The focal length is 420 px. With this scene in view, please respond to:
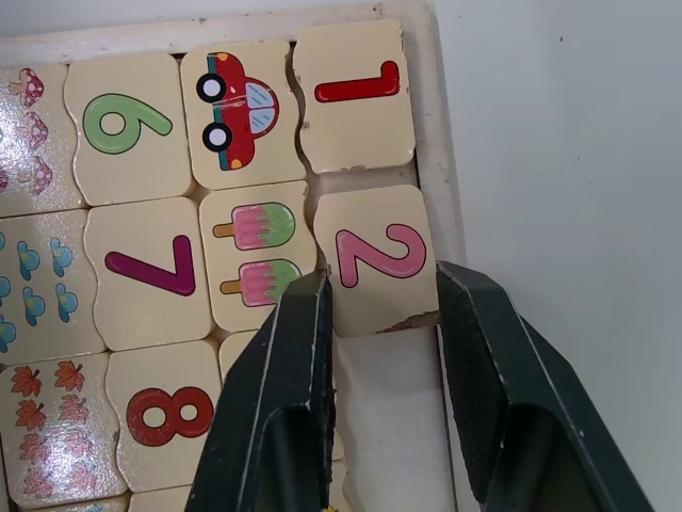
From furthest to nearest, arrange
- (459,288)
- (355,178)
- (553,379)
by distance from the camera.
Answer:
1. (355,178)
2. (459,288)
3. (553,379)

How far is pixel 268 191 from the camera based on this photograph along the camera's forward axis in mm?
104

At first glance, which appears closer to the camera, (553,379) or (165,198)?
(553,379)

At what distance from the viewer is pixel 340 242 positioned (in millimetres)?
103

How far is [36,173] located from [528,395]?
0.116 m

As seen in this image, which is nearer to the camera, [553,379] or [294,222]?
[553,379]

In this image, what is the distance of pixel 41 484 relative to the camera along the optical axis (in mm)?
104

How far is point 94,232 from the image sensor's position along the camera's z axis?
10.2 cm

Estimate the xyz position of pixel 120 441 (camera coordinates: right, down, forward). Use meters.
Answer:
(-0.054, 0.046, 0.104)

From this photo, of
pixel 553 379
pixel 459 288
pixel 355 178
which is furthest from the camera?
pixel 355 178

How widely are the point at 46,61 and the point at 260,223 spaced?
0.067m

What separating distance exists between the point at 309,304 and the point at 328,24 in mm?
73

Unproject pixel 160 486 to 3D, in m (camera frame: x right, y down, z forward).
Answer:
(-0.045, 0.058, 0.104)

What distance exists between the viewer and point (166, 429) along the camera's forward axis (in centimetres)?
10.4

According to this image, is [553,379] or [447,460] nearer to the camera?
[553,379]

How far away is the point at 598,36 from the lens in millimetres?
111

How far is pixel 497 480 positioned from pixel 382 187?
0.068m

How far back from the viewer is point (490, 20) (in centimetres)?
11.0

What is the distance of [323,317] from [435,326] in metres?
0.040

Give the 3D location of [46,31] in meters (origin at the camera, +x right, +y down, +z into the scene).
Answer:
(-0.073, -0.056, 0.103)

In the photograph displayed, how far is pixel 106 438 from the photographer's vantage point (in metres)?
0.104

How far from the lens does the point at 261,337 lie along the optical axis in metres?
0.073

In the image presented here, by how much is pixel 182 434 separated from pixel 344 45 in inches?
4.15
